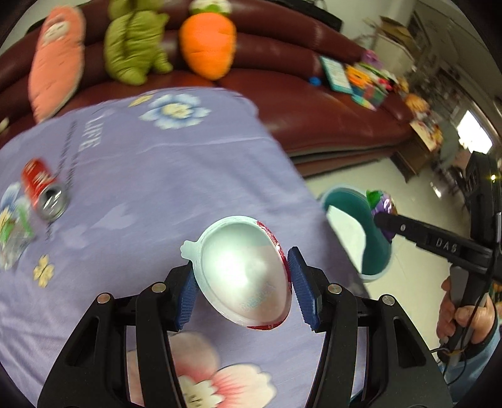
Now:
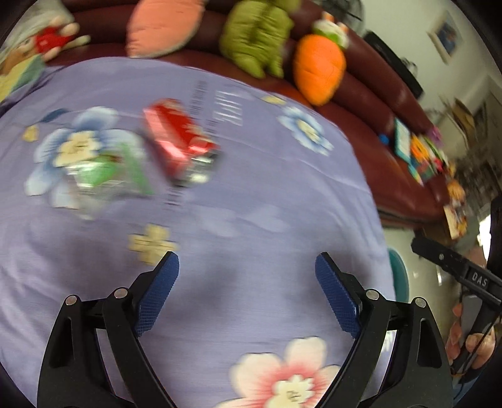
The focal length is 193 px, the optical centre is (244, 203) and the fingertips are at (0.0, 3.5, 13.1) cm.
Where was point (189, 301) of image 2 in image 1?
[68, 308]
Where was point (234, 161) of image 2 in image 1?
[90, 179]
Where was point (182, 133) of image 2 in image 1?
[32, 185]
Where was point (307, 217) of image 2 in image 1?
[160, 200]
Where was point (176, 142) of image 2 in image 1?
[31, 193]
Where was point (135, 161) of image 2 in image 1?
[27, 216]
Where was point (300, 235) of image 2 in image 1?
[150, 221]
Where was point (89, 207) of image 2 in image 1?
[12, 259]
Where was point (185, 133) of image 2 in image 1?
[33, 184]
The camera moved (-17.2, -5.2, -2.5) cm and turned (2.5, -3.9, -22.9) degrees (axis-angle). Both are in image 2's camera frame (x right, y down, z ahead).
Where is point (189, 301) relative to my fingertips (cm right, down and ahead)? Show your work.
Same point in image 1: (68, 308)
Lens distortion: too large to triangulate
Depth by eye ≈ 15.6 cm
Right of the camera ≈ -5.1 cm
Down from the camera ≈ 9.0 cm
From the fingertips = (right, down, depth) - fingertips = (-5.1, 9.0, 15.6) - (0.0, 3.5, 13.1) = (-5.1, 5.5, 2.5) cm
Between the fingers? no
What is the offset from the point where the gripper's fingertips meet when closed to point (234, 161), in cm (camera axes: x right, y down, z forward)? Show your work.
Same point in image 1: (90, 179)
Lens distortion: too large to triangulate
Depth by eye ≈ 25.7 cm
Right of the camera = (x - centre x) * depth / focal length = (234 - 244) * 25.7 / 193 = -1.3 cm
Down from the camera = (y - centre y) * depth / focal length = (161 - 203) * 25.7 / 193 = -5.6 cm
From the fingertips = (right, down, depth) - fingertips = (-1.3, -5.6, 25.7) - (0.0, 3.5, 13.1) = (-1.3, -9.1, 12.6) cm
Between the fingers? no
